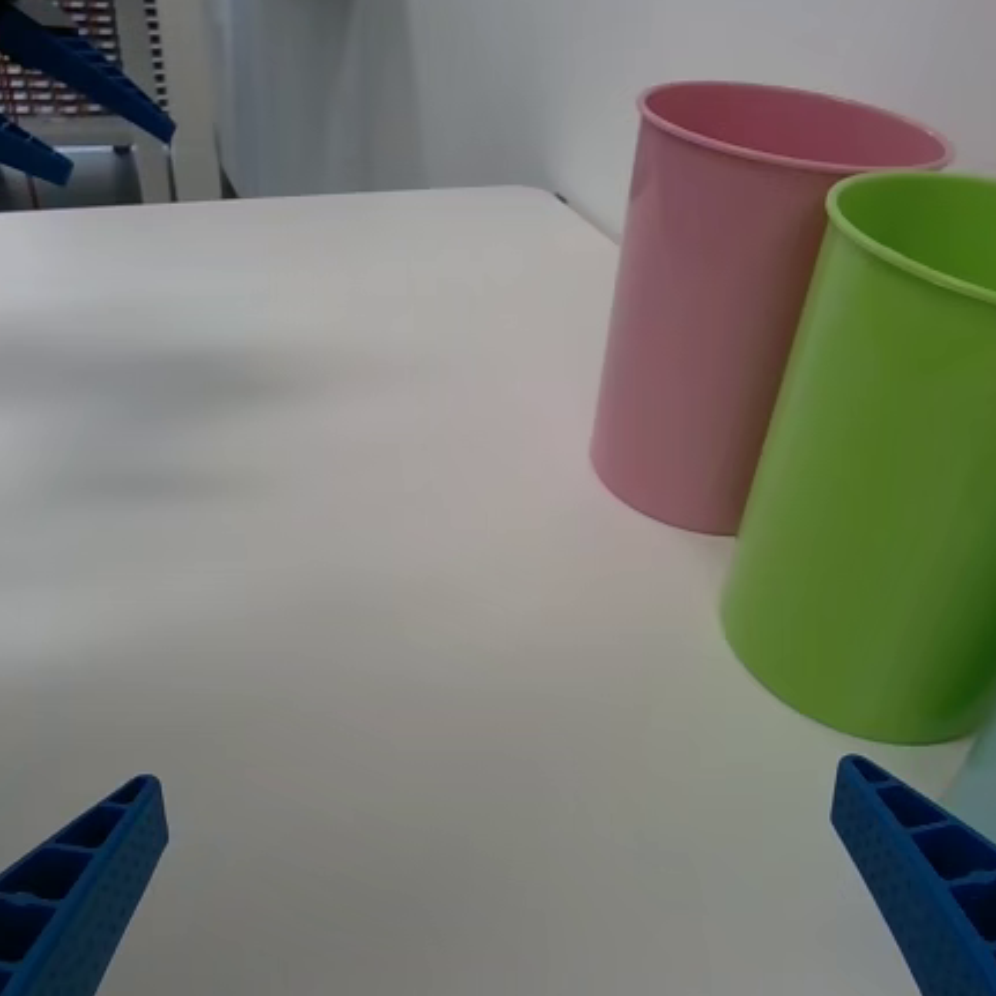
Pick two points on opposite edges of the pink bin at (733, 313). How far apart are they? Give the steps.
Physical size ≈ 25.8 cm
Edge pixels: (597, 475), (814, 94)
Size in the image = √((814 - 597)² + (475 - 94)²) = 438 px
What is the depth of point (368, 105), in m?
1.557
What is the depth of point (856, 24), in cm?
60.1
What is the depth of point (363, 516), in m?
0.535
